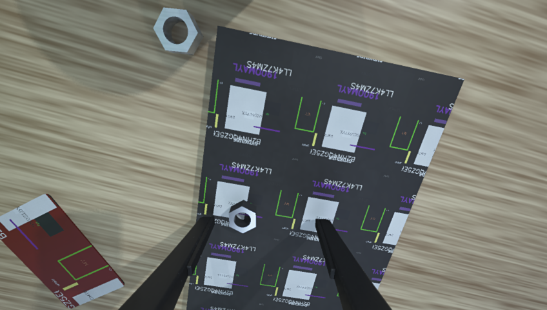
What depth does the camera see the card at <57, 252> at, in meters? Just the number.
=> 0.163
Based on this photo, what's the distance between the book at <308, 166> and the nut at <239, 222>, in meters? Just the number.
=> 0.055
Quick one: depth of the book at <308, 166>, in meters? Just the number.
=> 0.136
